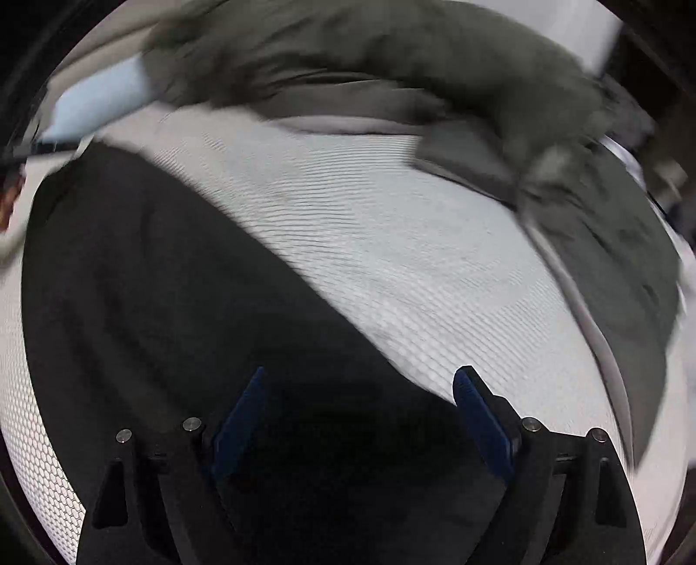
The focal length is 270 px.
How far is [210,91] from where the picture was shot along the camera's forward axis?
0.34m

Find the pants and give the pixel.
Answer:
[165, 283]

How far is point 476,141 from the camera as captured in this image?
0.33 m

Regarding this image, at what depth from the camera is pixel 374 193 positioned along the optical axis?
294mm

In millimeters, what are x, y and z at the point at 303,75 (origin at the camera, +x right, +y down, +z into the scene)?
(-81, -360, 314)

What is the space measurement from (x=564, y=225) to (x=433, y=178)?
0.21 m

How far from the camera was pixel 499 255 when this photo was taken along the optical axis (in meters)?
0.28

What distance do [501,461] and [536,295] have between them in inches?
10.56

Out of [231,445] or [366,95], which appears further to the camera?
[366,95]

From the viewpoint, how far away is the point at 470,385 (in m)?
0.10

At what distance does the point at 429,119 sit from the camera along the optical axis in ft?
1.27

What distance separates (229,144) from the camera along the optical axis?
12.27 inches

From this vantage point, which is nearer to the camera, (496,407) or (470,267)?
(496,407)

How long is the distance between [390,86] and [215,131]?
0.987ft

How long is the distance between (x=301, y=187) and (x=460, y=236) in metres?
0.19

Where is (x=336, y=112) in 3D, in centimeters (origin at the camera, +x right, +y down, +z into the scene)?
(-2.8, -29.6, 35.0)

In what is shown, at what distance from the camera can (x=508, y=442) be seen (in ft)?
0.21

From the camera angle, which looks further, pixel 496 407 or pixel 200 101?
pixel 200 101
